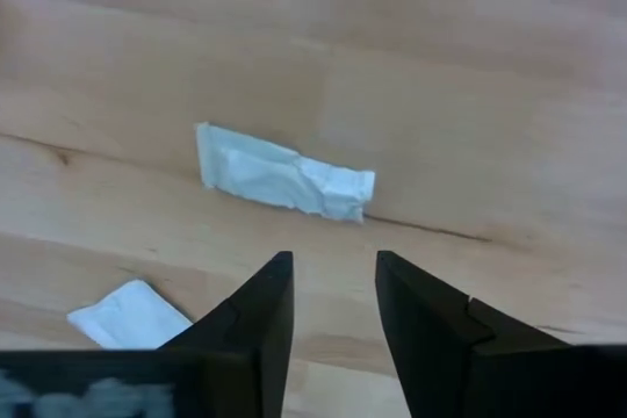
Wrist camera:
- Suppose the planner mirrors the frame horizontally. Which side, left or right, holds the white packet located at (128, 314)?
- right
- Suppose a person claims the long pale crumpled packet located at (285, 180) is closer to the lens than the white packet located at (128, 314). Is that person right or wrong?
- right
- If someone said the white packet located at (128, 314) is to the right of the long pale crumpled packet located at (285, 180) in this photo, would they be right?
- no
